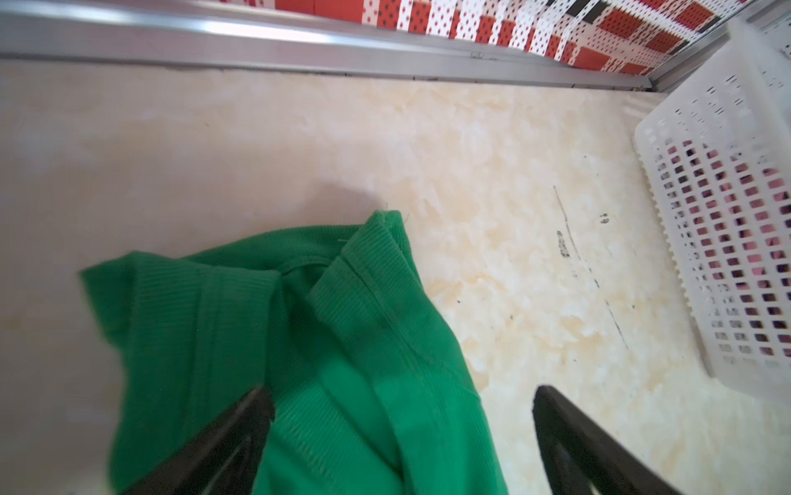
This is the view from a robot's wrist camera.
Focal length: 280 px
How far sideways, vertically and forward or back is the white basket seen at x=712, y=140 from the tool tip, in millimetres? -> 295 to the right, 54 up, 208 forward
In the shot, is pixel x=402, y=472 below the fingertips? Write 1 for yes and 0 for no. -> 1
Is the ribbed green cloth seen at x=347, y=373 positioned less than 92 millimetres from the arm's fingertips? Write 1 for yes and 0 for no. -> 1
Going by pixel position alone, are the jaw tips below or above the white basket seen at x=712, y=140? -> below
